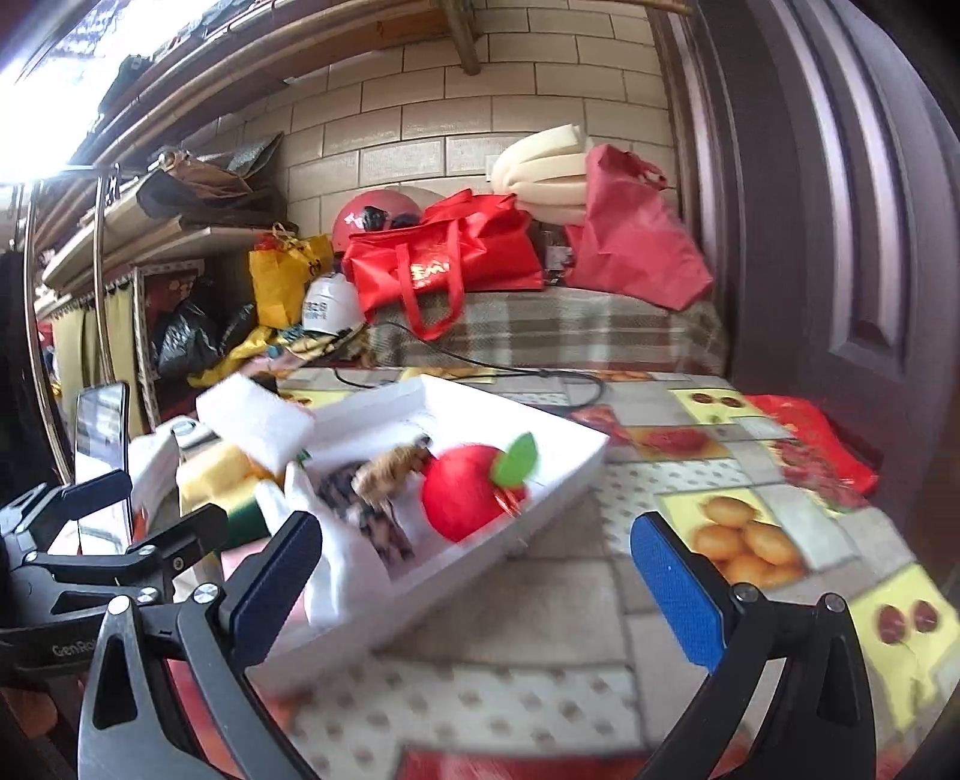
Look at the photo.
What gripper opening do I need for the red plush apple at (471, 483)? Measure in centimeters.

I'd estimate 5 centimeters.

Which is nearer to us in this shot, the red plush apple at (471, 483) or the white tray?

The red plush apple is closest.

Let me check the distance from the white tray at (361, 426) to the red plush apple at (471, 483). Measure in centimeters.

About 23 centimeters, straight-line.

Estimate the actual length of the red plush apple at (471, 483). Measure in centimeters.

Looks like 8 centimeters.

